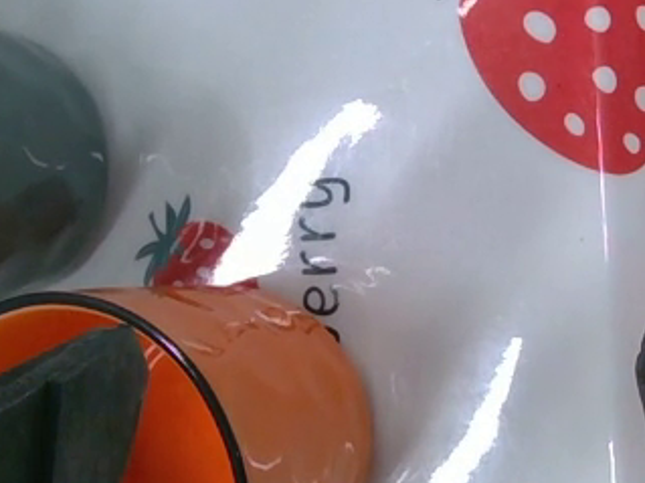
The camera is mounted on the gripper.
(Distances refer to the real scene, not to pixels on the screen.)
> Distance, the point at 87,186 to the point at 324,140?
7.1 cm
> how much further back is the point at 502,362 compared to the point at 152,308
4.7 cm
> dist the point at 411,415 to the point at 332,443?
3.8 cm
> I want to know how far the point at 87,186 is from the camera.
26.6 cm
